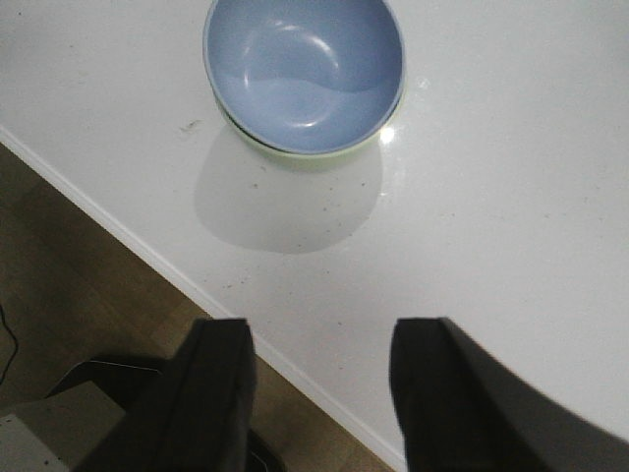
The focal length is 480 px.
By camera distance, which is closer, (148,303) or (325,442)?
(325,442)

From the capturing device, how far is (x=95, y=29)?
1.383 feet

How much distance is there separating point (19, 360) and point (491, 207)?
106.4 centimetres

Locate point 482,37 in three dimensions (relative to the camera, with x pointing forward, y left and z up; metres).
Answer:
(0.422, -0.148, 0.161)

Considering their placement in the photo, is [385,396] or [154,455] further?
[385,396]

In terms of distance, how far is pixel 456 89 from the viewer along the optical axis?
402 millimetres

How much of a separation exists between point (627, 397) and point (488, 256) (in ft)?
0.40

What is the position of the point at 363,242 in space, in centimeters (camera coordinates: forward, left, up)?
(35.3, -3.8, -1.3)

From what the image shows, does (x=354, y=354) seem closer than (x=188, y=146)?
Yes

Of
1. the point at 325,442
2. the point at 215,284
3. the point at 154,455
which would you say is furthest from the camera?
the point at 325,442

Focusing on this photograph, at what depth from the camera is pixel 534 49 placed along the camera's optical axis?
0.42m

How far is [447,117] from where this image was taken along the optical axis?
392 millimetres

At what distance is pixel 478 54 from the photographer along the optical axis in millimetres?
416

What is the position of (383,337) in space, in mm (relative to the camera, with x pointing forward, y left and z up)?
(329, -49, -77)

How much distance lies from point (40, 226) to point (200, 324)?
3.997ft

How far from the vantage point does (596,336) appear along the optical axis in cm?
33.0

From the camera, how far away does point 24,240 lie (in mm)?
1143

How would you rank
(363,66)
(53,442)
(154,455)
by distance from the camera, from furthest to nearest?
1. (53,442)
2. (363,66)
3. (154,455)

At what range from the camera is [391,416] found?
311mm

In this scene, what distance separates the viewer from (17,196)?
1184 millimetres

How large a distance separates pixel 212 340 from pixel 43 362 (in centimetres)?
112.7

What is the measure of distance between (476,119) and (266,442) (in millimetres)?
826

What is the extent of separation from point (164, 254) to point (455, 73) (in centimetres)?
27.7
